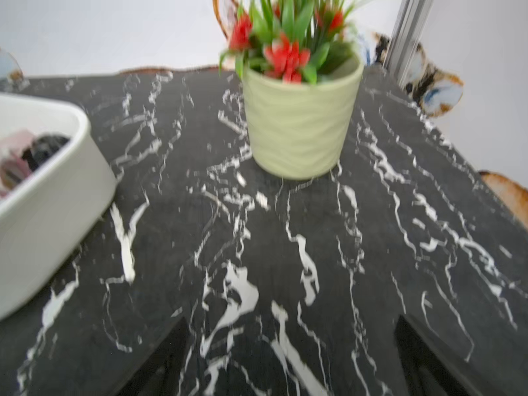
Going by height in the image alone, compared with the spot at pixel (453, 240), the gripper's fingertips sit lower.
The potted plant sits 0.152 metres from the gripper's fingertips.
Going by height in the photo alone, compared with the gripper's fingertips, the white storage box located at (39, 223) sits higher.
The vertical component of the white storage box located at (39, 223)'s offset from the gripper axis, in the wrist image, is 0.011 metres up.
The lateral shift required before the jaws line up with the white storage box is 0.167 metres to the left.
